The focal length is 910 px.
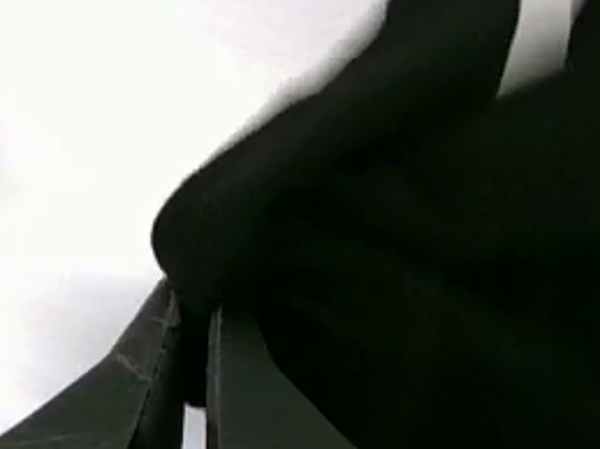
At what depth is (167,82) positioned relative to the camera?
1.700 feet

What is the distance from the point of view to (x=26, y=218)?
535 millimetres

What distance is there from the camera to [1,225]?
21.22 inches

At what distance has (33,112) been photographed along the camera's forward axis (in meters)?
0.539

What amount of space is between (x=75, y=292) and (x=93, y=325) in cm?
2.2

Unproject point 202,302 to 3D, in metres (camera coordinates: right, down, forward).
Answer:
(-0.015, 0.012, 0.138)

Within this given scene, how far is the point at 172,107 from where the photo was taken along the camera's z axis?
0.516m

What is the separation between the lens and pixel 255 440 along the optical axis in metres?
0.084

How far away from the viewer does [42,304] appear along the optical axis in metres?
0.528

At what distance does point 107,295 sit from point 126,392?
0.432 metres

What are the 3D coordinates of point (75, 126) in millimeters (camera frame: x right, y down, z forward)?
(-134, -59, 531)

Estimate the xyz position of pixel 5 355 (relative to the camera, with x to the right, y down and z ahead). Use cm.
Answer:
(-17.5, 7.7, 53.2)

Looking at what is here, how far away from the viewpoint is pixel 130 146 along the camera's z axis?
0.522m

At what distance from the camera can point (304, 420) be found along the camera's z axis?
0.296 ft
